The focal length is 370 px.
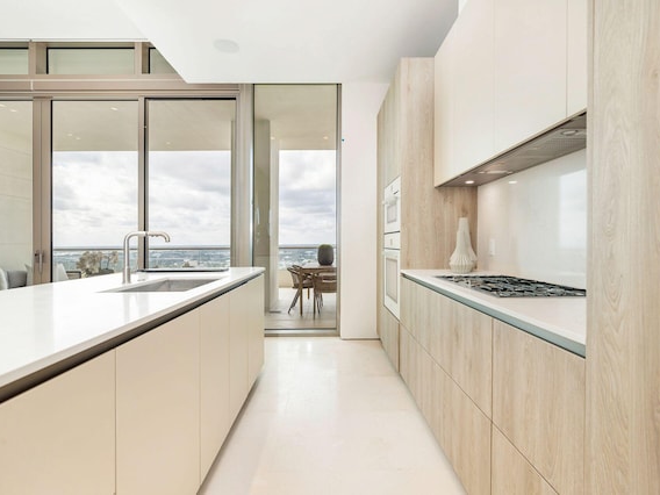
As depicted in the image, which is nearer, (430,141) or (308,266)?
(430,141)

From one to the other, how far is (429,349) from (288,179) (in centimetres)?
288

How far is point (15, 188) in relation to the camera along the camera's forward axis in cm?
430

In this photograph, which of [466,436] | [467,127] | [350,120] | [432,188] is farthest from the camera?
[350,120]

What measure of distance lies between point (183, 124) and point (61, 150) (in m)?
1.42

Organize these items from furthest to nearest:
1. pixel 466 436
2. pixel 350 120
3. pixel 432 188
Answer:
pixel 350 120
pixel 432 188
pixel 466 436

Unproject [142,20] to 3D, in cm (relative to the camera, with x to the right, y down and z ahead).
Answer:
(-150, -183, 299)

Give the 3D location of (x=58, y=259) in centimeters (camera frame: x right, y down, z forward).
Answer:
(-314, 14, 434)

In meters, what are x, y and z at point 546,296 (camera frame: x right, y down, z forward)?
(0.80, 0.18, 1.33)

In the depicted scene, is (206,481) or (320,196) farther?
(320,196)

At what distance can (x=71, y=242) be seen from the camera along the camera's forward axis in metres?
4.34

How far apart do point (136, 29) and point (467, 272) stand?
13.2ft

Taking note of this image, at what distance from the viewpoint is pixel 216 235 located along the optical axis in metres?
4.33

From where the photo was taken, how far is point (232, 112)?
14.1 feet

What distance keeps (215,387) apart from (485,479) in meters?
1.17

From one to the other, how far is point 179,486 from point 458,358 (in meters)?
1.18

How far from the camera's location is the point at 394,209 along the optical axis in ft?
10.3

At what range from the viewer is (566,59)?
3.84 feet

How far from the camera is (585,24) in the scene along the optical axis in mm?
1071

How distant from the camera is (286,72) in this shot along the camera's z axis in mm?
3861

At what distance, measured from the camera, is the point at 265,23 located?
2.99 m

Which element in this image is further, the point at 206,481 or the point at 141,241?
the point at 141,241

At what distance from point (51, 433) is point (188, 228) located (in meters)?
3.82
